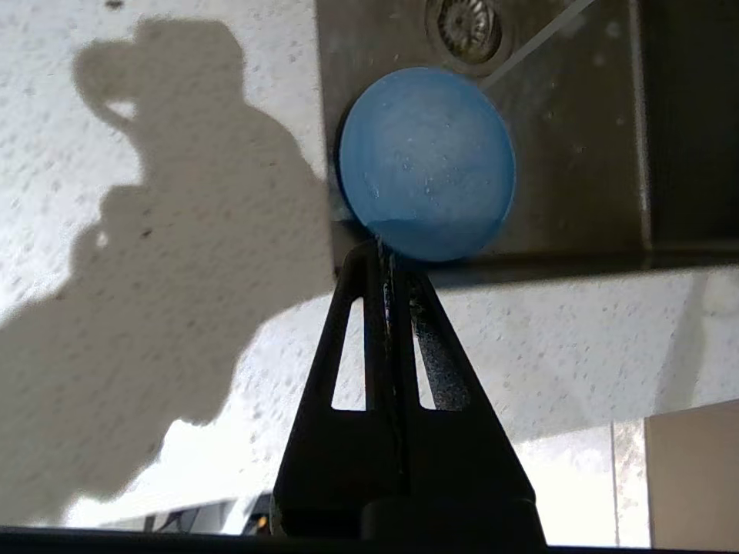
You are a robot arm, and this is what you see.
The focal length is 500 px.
Q1. Find the depth of the spot at (707,422). Tell me briefly.
A1. It's 130.6 centimetres away.

Q2. Find the depth of the spot at (618,145). Tell me briefly.
A2. It's 64.3 centimetres away.

Q3. Find the depth of the spot at (596,491). Tell me briefly.
A3. It's 139.2 centimetres away.

Q4. Find the depth of the spot at (540,383). Tell me briefly.
A4. It's 32.5 centimetres away.

Q5. Find the depth of the spot at (484,118). Tell me briefly.
A5. It's 54.6 centimetres away.

Q6. Find the depth of the spot at (613,26). Tell me briefly.
A6. It's 64.6 centimetres away.

Q7. Distance from camera to the spot at (79,191): does it exceed 36 centimetres?
A7. no

Q8. In the actual world, the spot at (613,26) is how far from the spot at (618,145)? Tell me briefly.
A8. Around 14.8 centimetres, point to point.

